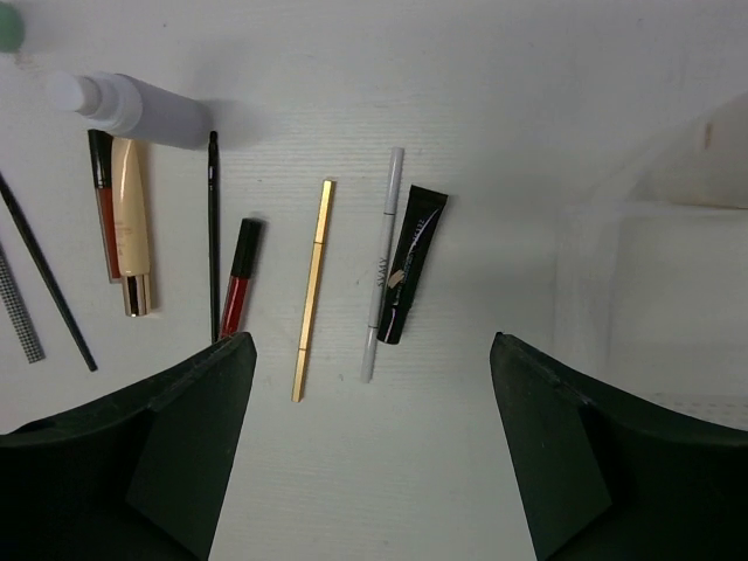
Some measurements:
Suppose someone rolled the bottle located at [120, 105] directly at the black tube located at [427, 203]. Would it head toward the right or left of the photo?
(a) left
(b) right
b

If the black tube is nudged a bit to the right in the camera view, does the horizontal gap between it and the bottle located at [120, 105] shrink?
(a) no
(b) yes
a

Which has less clearance from the photo's top edge, the bottle located at [120, 105] or the black tube?
(a) the bottle
(b) the black tube
a

